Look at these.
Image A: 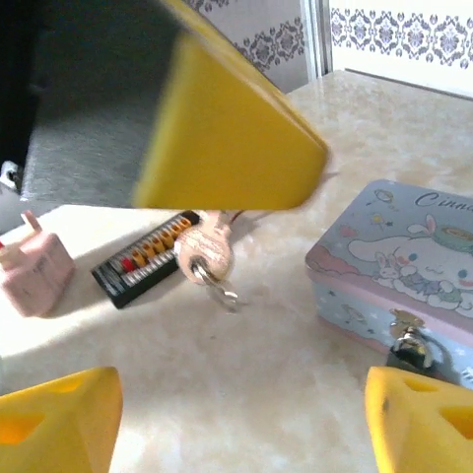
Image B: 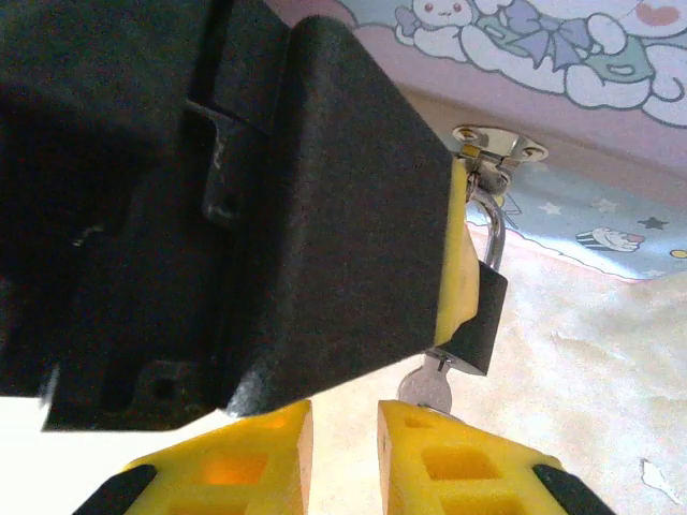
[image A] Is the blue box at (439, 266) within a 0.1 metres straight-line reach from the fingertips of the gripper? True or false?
false
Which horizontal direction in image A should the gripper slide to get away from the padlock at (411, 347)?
left
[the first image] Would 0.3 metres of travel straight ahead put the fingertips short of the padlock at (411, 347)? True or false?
false
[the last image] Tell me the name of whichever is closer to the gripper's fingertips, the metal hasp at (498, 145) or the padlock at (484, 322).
padlock
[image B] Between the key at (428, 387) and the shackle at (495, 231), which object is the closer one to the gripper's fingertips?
key
